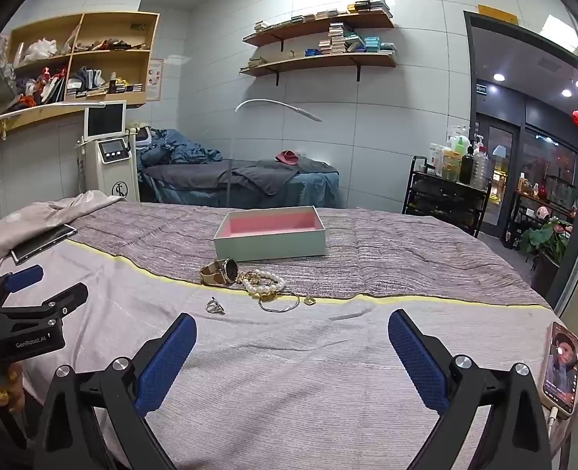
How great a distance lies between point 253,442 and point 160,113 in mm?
3197

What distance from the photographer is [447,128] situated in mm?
1069

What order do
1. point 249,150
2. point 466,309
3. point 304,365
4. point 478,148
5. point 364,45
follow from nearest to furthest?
point 304,365 → point 466,309 → point 478,148 → point 364,45 → point 249,150

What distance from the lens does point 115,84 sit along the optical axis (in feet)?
3.966

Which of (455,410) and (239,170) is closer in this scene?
(455,410)

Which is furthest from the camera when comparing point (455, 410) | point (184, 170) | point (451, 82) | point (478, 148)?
point (184, 170)

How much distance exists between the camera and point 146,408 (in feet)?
0.170

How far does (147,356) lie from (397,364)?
21.5 centimetres

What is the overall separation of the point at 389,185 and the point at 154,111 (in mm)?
2709

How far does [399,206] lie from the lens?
1403 millimetres

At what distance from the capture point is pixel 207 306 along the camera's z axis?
0.300 metres

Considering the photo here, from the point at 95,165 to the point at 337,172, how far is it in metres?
1.580

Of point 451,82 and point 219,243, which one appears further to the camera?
point 451,82

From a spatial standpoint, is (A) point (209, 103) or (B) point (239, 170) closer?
(B) point (239, 170)

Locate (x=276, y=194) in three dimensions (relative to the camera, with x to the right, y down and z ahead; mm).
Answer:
(-59, -191, 1109)

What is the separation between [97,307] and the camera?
0.264 m

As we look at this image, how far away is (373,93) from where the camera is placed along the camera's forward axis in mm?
1268

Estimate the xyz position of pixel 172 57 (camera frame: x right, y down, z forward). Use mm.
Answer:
(-1471, -2257, 2156)

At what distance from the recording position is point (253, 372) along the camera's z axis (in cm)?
19.8

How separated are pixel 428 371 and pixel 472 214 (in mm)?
975

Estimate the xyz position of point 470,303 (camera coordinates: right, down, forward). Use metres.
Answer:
(0.257, 0.094, 0.259)

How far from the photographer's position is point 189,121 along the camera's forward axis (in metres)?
2.438

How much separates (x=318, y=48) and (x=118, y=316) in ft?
6.080
